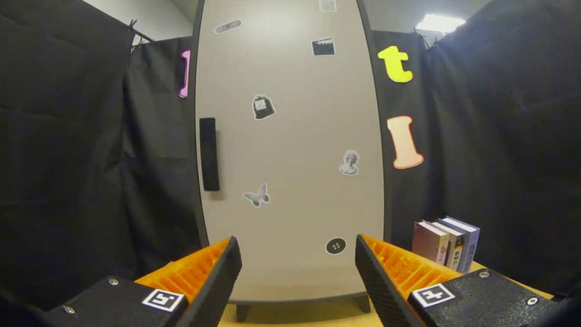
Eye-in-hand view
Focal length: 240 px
[request] What depth does the camera see the point at (x=400, y=97) at?
A: 116.0 cm B: 43.0 cm C: 70.6 cm
[reply] A
[request] What depth does the camera see the point at (x=327, y=308) at?
A: 102.4 cm B: 51.6 cm C: 203.2 cm D: 403.3 cm
[reply] B
[request] What depth does the camera see the point at (x=360, y=176) at?
A: 59.5 cm B: 41.4 cm
[reply] B
